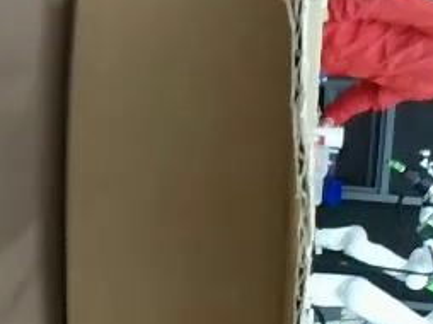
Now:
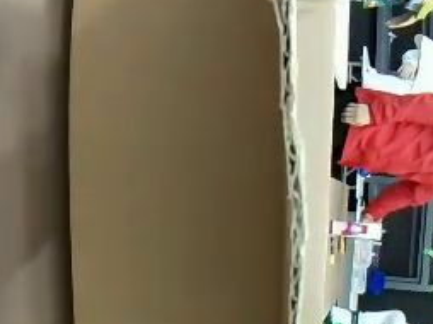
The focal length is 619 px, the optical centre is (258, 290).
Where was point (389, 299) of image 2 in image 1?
[348, 212]
